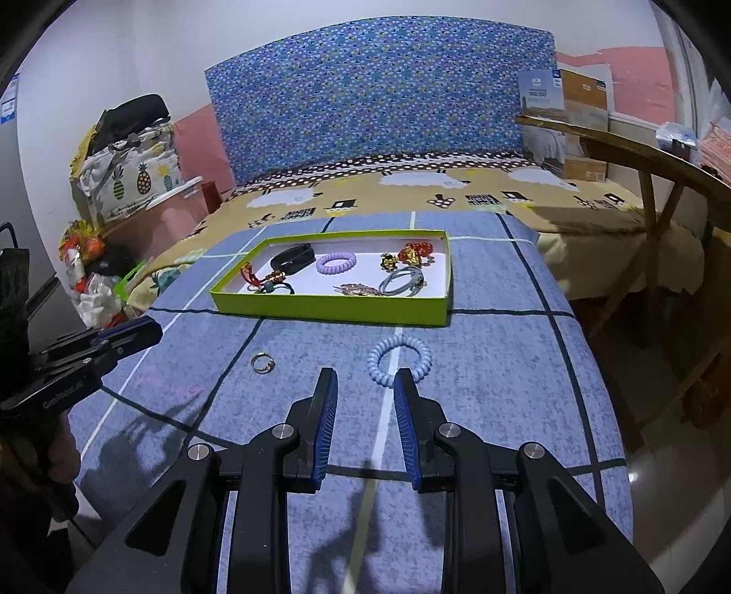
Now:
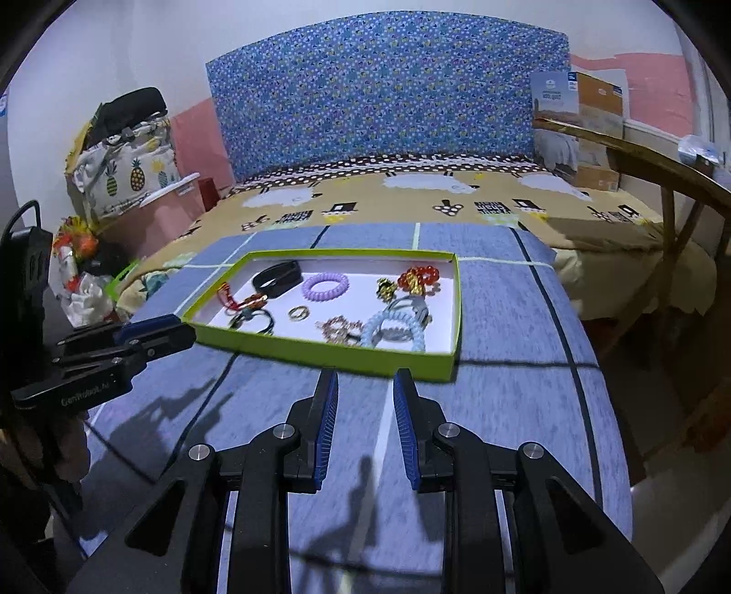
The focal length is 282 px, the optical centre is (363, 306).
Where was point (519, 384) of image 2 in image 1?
[503, 326]
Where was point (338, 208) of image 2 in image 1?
[339, 205]
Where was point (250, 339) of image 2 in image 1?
[278, 301]
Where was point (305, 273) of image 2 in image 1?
[317, 254]
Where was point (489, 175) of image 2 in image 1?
[480, 171]
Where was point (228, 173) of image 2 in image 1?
[229, 177]
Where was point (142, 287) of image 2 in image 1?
[153, 283]
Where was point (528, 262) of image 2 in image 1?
[510, 239]
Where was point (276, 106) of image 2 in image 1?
[274, 111]
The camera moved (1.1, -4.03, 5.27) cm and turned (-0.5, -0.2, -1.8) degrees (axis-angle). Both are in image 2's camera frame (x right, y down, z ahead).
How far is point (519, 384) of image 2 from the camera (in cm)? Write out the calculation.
Same point in image 1: (503, 326)
Lens distortion: too large to triangulate
Depth ≈ 19.0 cm
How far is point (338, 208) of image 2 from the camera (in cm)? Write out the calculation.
Same point in image 1: (339, 205)
Lens distortion: small
Without the rotation = (339, 205) rotated by (0.5, 0.2, 1.8) degrees = (343, 202)
Disparity in y = 202 − 208 = -6 px, too small to triangulate
Depth ≈ 77.5 cm
